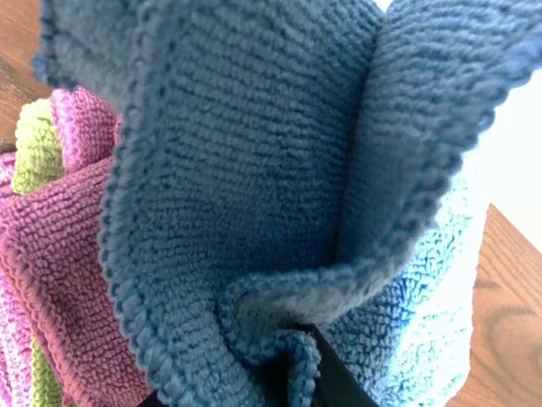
Prompt: Can you tell if pixel column 43, row 88 is more than 30cm away from the camera?
a: No b: Yes
Response: a: No

Prompt: Can you tell if pixel column 524, row 329 is more than 20cm away from the camera?
a: No b: Yes
Response: b: Yes

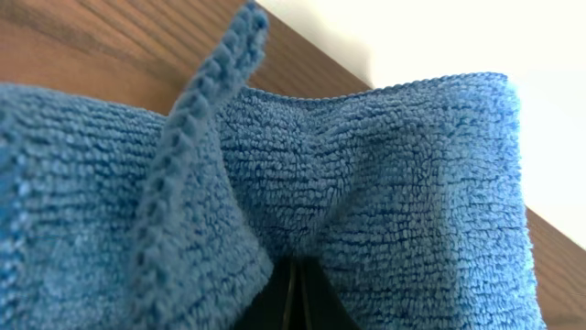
Prompt: Can you tell if pixel column 323, row 93 is more than 7.9cm away from the camera?
a: No b: Yes
Response: b: Yes

Prompt: Can you tell if pixel column 566, row 140 is more than 11cm away from the camera?
a: Yes b: No
Response: a: Yes

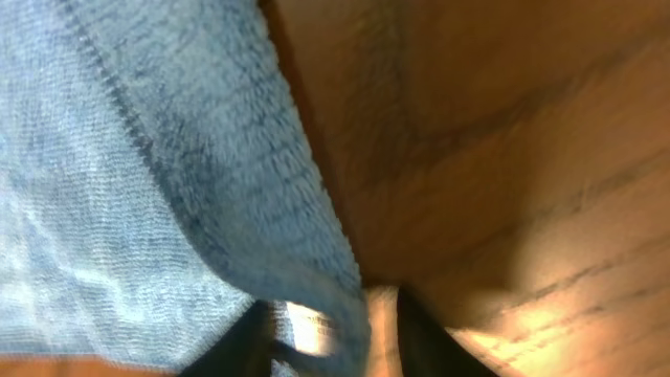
Prompt: Can you tell if pixel column 395, row 79 is more than 3cm away from the camera?
a: No b: Yes
Response: b: Yes

Prompt: Can you tell if pixel column 340, row 196 is more than 3.6cm away from the camera?
a: Yes b: No
Response: a: Yes

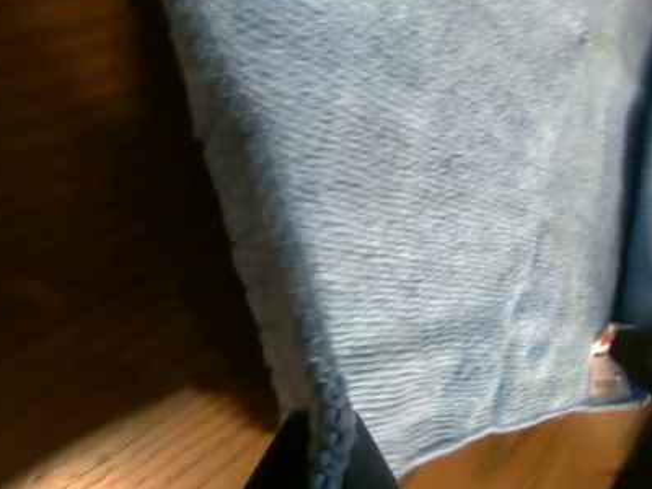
Prompt: Can you tell if pixel column 344, row 274 is more than 22cm away from the camera?
a: Yes b: No
Response: b: No

Prompt: Can you tell if pixel column 520, row 305 is more than 30cm away from the camera?
a: No b: Yes
Response: a: No

